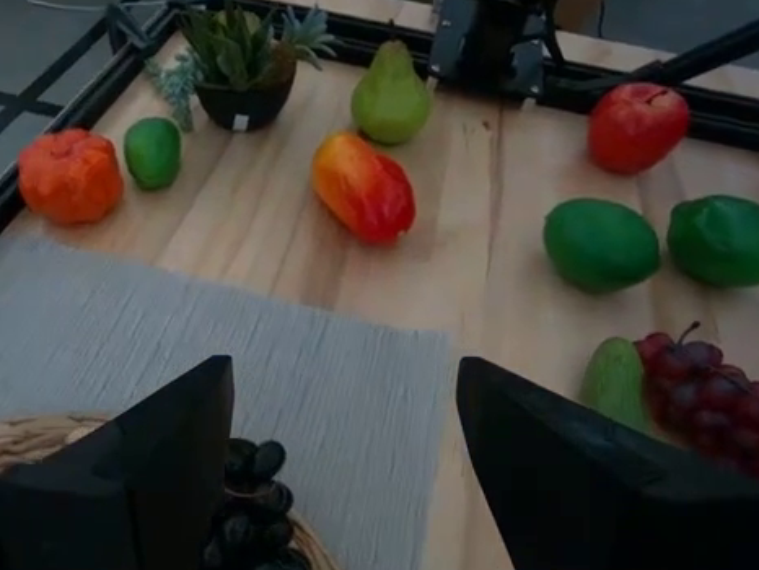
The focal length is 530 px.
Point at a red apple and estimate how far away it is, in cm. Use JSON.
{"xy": [640, 114], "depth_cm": 47.4}
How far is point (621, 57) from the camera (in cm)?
64.8
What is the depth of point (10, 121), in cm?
188.9
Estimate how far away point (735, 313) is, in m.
0.426
